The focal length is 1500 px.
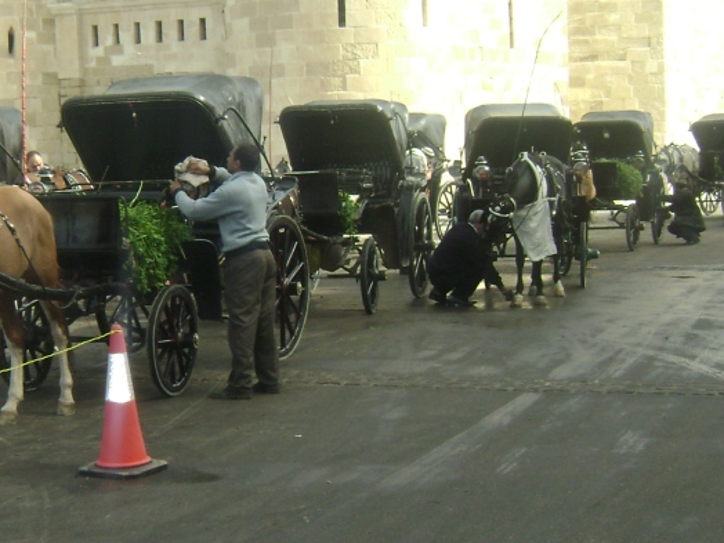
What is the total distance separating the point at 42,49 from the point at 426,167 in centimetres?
1790

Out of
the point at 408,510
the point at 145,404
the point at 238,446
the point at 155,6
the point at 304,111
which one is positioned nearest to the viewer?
the point at 408,510

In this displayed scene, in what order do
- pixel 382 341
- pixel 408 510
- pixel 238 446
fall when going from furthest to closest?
pixel 382 341 → pixel 238 446 → pixel 408 510

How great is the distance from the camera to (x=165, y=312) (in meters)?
9.16

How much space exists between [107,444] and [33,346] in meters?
3.06

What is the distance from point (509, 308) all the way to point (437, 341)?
241 cm

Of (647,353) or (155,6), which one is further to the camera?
(155,6)

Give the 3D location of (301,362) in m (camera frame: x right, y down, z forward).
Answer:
(-0.42, 0.63, 10.43)

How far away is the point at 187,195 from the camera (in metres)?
9.12

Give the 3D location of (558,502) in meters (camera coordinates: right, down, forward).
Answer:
(0.79, 0.93, 6.03)

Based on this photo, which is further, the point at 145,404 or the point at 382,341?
the point at 382,341

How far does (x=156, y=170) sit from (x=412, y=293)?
13.5ft

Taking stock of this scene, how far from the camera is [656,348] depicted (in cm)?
1065

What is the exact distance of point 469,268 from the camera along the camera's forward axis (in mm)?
13740

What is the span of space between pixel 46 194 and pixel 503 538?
502cm

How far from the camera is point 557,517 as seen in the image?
5.78m

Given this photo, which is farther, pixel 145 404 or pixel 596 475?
pixel 145 404

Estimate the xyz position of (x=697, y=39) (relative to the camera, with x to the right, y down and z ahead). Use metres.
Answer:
(8.44, -5.85, 38.51)

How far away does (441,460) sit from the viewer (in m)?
6.92

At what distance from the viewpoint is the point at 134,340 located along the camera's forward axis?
31.2 ft

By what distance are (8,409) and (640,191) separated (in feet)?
45.9

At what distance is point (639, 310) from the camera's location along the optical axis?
1316 centimetres

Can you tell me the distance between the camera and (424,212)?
14589mm
